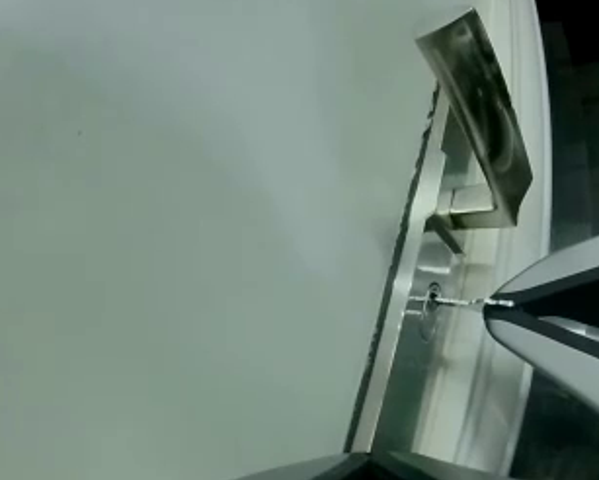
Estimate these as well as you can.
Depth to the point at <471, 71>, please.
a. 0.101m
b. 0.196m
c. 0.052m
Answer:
a
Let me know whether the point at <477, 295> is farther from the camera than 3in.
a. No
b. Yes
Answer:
b
